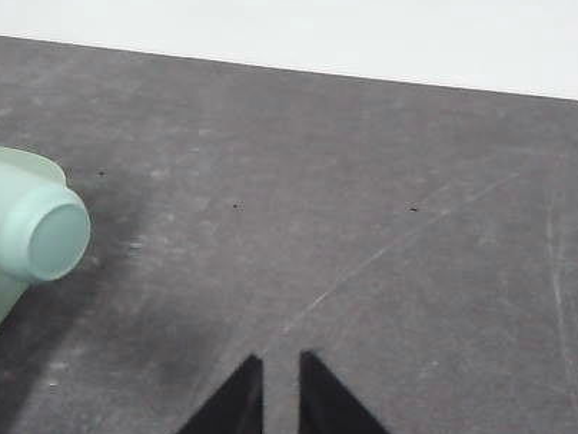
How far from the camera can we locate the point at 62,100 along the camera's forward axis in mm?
575

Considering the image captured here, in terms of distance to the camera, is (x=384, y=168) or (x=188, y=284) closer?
(x=188, y=284)

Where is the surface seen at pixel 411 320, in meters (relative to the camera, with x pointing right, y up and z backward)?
(0.066, -0.056, -0.351)

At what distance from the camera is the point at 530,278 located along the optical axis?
0.397m

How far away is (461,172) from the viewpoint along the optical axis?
0.524 metres

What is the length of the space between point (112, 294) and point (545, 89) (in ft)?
1.784

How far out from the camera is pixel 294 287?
1.208 ft

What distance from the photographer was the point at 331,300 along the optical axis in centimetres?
36.1

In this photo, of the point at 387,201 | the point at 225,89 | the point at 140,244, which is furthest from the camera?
the point at 225,89

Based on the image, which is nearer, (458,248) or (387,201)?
(458,248)

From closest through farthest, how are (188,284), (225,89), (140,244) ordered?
(188,284), (140,244), (225,89)

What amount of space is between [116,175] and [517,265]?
28.1 cm

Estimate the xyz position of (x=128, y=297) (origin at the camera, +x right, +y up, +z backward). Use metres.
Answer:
(-0.087, -0.043, -0.346)

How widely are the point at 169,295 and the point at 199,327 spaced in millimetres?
31

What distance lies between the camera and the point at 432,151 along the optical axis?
1.829 ft

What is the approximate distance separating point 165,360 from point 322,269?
0.117 m

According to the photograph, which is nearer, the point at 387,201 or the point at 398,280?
the point at 398,280

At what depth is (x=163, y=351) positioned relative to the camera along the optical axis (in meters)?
0.313

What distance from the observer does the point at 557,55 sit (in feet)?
2.241

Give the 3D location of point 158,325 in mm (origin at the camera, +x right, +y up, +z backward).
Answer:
(-67, -56, -329)

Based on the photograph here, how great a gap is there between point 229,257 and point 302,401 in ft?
0.936

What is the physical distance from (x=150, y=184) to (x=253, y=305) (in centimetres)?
15.3

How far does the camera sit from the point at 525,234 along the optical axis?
0.445m
